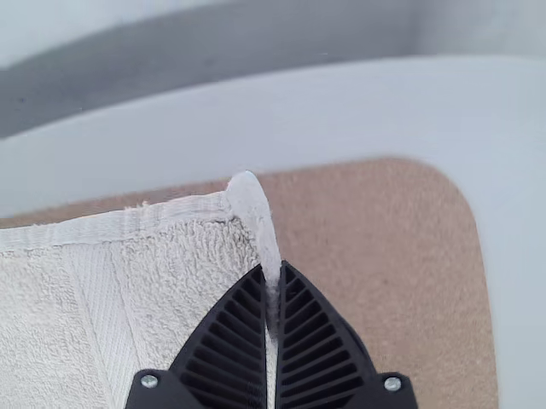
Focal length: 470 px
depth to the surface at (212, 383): 10.1 cm
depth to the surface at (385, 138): 23.3 cm
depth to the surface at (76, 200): 23.4 cm
